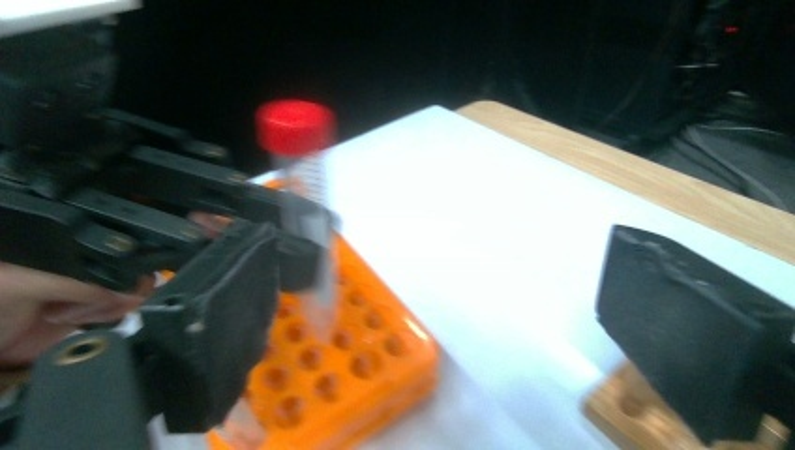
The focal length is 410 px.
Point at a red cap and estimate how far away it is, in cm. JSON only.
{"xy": [297, 122], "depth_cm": 11.5}
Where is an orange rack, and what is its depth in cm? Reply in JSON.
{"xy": [332, 389], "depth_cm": 22.0}
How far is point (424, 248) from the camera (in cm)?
36.1
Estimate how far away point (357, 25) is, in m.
1.153
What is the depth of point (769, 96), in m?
1.471
